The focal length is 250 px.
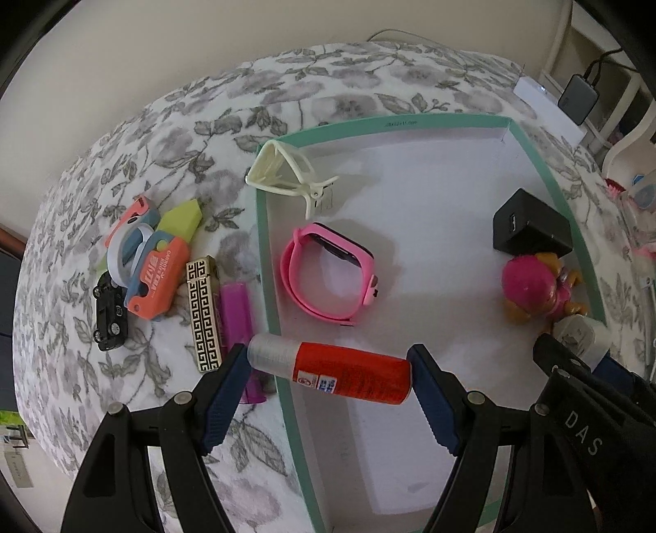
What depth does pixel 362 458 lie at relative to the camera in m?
0.128

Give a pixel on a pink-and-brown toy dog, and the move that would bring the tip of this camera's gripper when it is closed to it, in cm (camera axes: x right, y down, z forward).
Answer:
(540, 288), offset (12.2, -3.1, -2.6)

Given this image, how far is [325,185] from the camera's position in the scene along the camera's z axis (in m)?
0.146

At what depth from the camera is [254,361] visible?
10.8 centimetres

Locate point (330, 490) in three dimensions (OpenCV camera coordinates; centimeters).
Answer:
(0.2, 13.8, 12.4)

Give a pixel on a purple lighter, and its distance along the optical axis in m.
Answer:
(237,320), 0.157 m

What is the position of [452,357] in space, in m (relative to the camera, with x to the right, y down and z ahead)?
(0.078, 0.047, 0.137)

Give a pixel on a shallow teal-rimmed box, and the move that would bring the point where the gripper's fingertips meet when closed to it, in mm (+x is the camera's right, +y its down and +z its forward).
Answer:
[263,230], offset (-40, -67, 22)

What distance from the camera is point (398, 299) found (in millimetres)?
152

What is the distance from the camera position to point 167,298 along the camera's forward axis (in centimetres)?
16.6

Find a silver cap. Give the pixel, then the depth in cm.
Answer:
(272, 354), 10.6 cm

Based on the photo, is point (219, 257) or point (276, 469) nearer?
point (276, 469)

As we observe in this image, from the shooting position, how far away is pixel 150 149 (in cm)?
24.3

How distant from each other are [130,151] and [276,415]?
407mm

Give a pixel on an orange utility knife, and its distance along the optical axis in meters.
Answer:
(154,283), 0.160 meters

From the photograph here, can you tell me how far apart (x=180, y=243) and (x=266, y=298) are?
0.308 ft

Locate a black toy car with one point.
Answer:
(109, 314)

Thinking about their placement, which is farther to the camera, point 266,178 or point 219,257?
point 219,257

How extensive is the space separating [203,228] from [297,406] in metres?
0.157

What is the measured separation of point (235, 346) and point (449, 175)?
0.625 feet

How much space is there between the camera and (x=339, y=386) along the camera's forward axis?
0.100 meters

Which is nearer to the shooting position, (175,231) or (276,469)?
(276,469)

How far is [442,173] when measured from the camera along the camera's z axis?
0.172 meters
